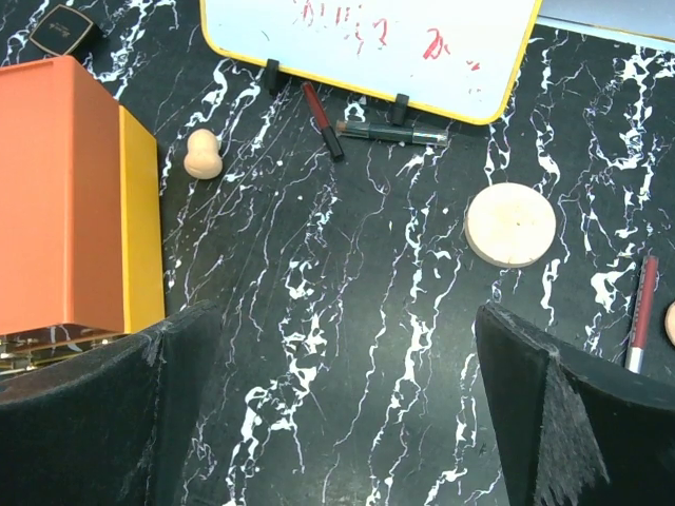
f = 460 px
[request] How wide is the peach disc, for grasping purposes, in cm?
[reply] ~8.7cm
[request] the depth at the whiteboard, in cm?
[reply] ~46.2cm
